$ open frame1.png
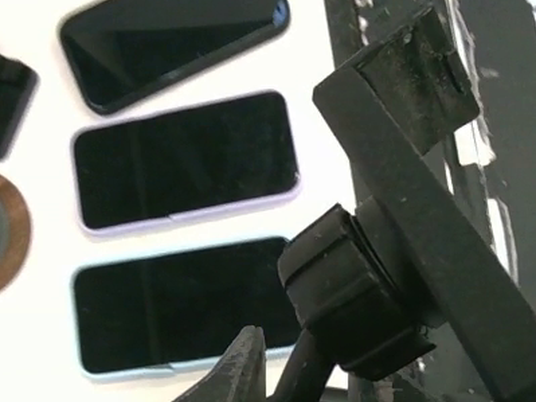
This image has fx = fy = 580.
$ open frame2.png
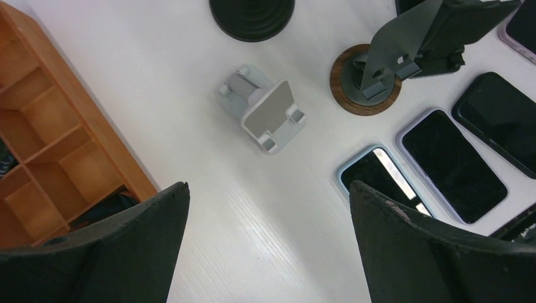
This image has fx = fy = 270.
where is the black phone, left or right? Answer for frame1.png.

left

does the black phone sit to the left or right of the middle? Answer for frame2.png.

right

